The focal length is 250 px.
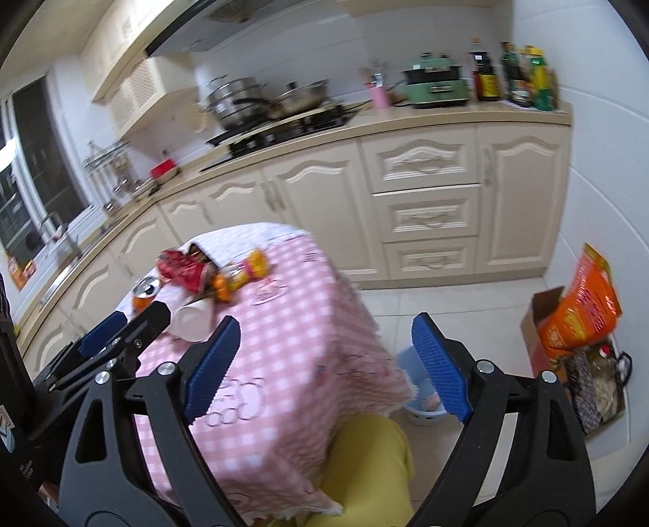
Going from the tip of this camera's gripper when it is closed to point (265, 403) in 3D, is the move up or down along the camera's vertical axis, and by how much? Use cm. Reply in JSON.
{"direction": "down", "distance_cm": 11.4}

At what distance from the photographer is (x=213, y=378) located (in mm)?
79

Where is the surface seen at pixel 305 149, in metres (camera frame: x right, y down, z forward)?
(-0.076, -0.360, 0.849)

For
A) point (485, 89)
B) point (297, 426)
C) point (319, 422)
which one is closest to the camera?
point (297, 426)

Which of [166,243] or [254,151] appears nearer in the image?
[254,151]

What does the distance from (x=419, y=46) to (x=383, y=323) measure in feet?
4.495

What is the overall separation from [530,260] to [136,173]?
2635mm

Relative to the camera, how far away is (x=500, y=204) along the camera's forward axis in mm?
761

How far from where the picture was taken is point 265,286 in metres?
0.358

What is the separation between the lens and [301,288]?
331mm

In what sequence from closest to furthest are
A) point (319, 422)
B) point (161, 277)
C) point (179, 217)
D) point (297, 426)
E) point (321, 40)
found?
point (297, 426), point (319, 422), point (161, 277), point (321, 40), point (179, 217)

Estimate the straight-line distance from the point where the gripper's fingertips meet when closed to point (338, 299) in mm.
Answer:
188

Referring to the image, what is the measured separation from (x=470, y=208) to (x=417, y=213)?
0.210 m

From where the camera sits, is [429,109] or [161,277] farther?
[429,109]

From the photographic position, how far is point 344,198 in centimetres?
94.0

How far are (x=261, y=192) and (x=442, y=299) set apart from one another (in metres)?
0.940

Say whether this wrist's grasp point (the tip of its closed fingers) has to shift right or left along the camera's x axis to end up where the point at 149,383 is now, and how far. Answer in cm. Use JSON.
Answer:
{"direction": "left", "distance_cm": 6.0}

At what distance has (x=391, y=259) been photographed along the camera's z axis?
3.512ft

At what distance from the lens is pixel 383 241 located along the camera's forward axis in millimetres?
1022

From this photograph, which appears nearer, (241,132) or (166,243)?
(241,132)

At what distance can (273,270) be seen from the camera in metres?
0.384

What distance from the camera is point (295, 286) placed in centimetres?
33.6

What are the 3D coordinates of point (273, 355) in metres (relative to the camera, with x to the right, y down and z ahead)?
(-0.058, 0.117, 0.254)

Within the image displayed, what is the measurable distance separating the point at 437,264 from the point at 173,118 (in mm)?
2007

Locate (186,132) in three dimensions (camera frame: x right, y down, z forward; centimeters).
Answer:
(-104.6, -87.5, 151.0)

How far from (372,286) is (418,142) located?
2.381 feet

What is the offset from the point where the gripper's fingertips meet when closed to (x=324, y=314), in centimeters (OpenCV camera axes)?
(-0.4, 3.9, 15.4)
